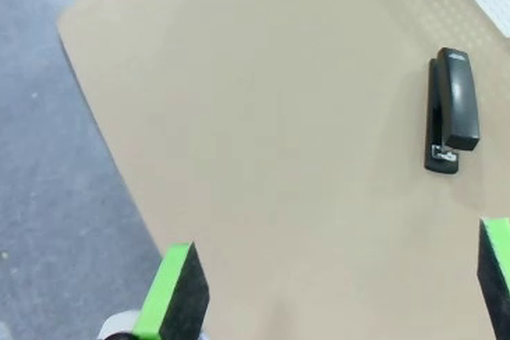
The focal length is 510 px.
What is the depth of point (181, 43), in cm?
48.2
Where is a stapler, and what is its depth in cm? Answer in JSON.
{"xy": [453, 109], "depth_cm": 42.7}
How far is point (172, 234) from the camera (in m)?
0.402
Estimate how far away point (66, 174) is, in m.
1.280
